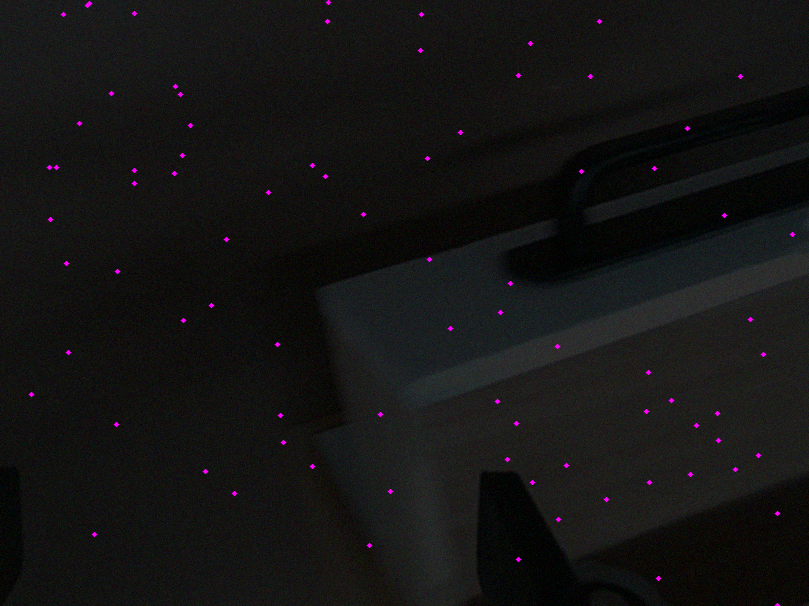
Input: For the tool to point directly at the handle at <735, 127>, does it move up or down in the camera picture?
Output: Up
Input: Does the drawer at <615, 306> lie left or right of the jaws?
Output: Right
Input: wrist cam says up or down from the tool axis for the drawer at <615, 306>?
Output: Up
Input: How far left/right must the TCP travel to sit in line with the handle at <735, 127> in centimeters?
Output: 16.4 cm right
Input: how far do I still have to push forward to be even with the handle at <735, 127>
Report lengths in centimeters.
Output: 11.8 cm
